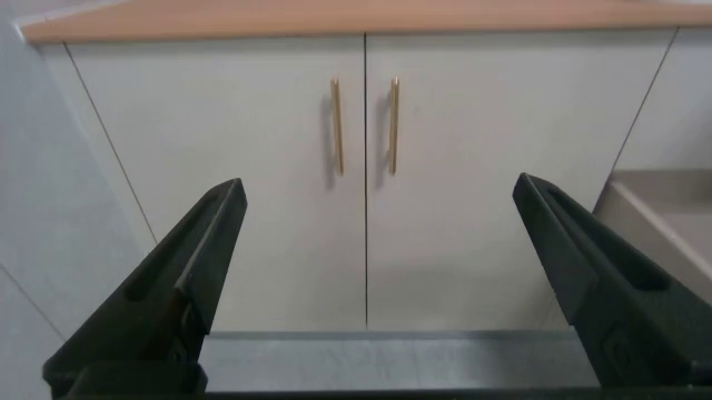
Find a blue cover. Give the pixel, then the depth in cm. This image doesn't seem to have a blue cover in it.
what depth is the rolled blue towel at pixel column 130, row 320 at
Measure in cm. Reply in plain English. I can't tell, because I don't see any rolled blue towel.
